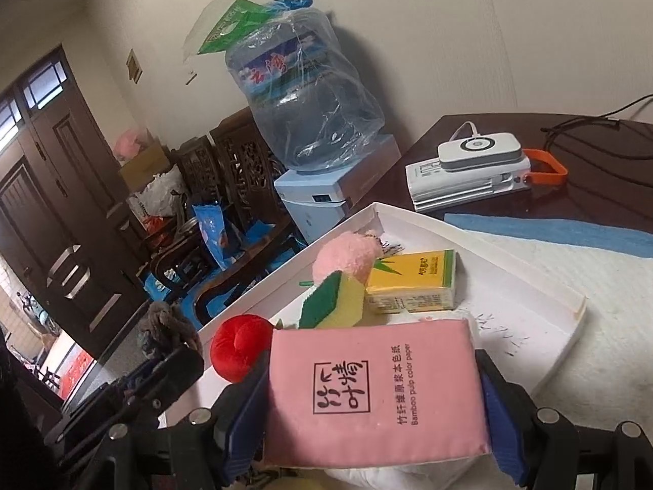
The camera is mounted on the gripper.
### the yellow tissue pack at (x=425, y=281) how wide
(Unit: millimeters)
51 millimetres

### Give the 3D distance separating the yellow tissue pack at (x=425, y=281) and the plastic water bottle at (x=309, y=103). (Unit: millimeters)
523 millimetres

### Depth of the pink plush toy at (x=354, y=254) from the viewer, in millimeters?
283 millimetres

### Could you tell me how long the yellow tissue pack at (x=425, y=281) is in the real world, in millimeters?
73 millimetres

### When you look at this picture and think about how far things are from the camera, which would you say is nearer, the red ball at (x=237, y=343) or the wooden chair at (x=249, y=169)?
the red ball

